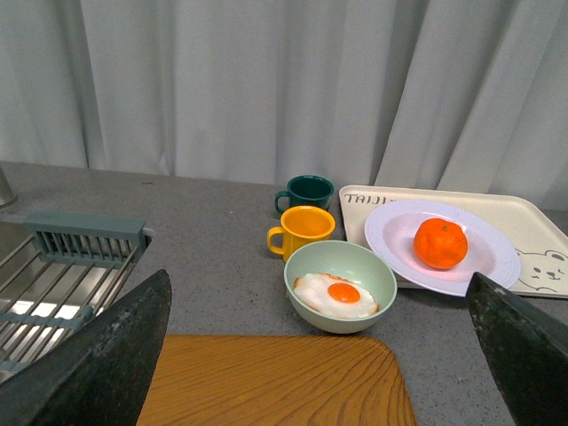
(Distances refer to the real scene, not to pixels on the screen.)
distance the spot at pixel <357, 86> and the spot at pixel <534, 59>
about 27.0 centimeters
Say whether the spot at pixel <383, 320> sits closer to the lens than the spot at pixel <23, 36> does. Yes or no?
yes
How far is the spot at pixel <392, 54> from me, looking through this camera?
about 57.4 centimeters
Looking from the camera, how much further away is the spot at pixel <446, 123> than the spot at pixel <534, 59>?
about 9.0 centimeters
